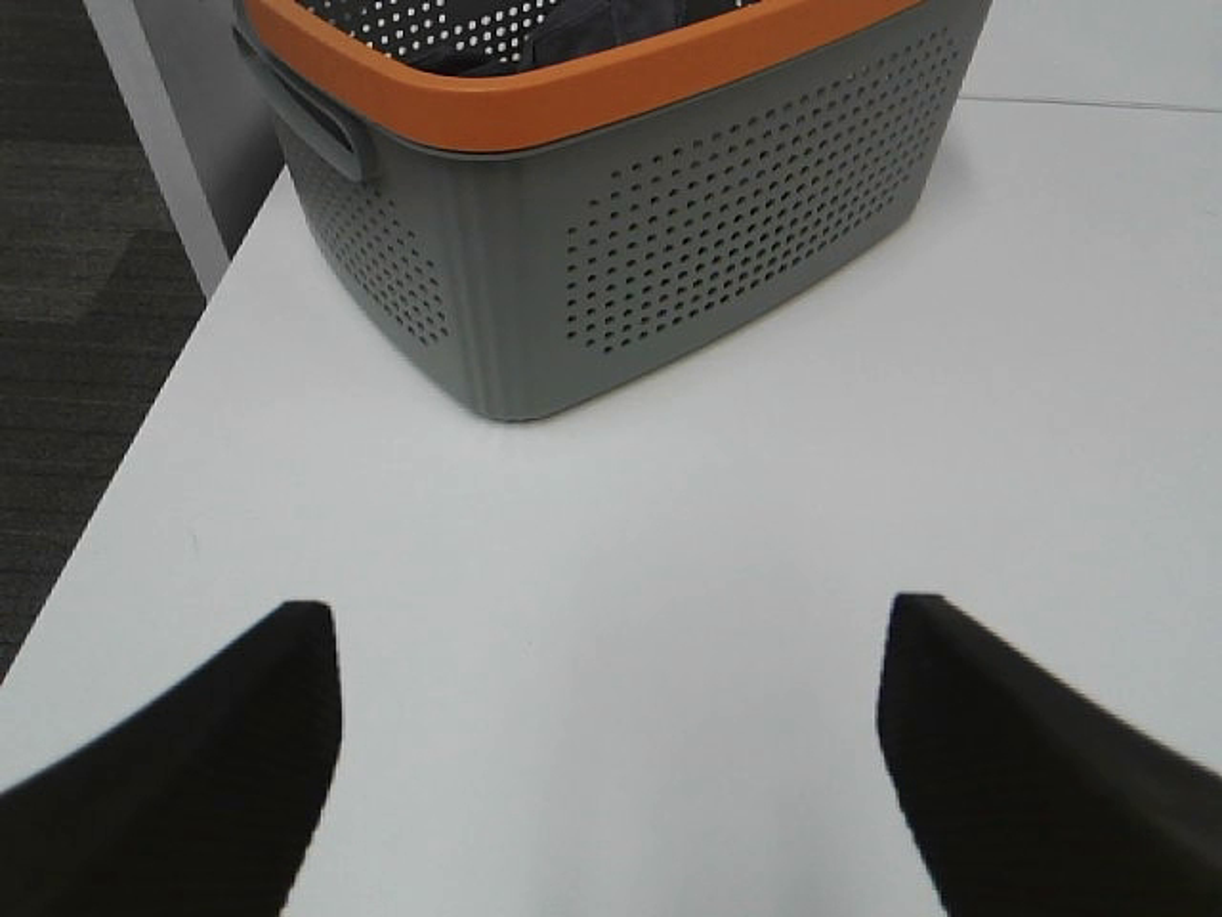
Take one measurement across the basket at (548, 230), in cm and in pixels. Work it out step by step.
True size ≈ 34.8 cm
Opposite edges: (304, 210), (909, 210)
Apparent size = 909 − 304 = 605 px
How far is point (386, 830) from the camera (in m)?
0.35
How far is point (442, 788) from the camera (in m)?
0.35
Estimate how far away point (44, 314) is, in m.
1.56
